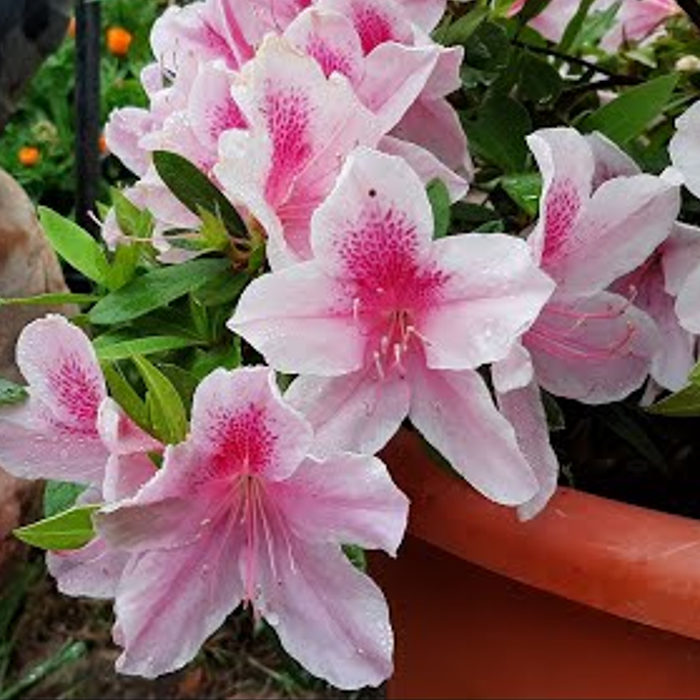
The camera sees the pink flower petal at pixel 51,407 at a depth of 46.8 cm.
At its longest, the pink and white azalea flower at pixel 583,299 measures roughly 9.1 cm.
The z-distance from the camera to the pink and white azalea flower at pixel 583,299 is 49.1 cm.
